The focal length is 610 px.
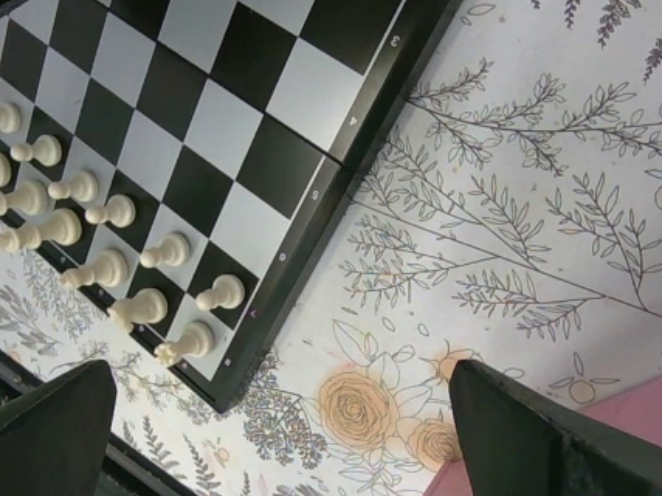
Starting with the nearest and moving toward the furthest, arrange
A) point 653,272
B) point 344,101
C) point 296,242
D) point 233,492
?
point 653,272 < point 344,101 < point 296,242 < point 233,492

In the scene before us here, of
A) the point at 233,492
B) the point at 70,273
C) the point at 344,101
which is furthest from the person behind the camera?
the point at 233,492

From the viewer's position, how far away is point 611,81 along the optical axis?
21.3cm

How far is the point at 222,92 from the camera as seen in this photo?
260mm

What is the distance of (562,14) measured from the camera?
8.50 inches

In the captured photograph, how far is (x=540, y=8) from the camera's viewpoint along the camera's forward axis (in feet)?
0.716

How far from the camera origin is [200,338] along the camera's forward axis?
287 mm

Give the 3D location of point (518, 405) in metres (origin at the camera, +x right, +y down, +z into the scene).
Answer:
(0.033, 0.028, 0.109)

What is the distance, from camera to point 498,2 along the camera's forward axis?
224 millimetres

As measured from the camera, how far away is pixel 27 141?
1.052 feet

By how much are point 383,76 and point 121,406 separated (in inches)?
9.76

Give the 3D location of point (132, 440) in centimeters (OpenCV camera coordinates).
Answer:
(-12.2, 11.8, 35.5)

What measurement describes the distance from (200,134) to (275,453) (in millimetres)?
164

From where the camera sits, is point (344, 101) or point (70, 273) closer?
point (344, 101)

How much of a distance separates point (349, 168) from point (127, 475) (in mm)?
255

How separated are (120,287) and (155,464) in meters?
0.117

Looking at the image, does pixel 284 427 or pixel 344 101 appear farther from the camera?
pixel 284 427

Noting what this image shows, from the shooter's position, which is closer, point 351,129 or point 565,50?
point 565,50

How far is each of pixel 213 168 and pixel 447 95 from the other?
103 millimetres

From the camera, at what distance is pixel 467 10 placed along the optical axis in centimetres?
22.9

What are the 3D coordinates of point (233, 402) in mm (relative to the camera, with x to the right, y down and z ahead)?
(-50, 79, 303)

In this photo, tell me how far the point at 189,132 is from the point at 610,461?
0.748 feet

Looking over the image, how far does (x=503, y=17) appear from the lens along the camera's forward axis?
224mm
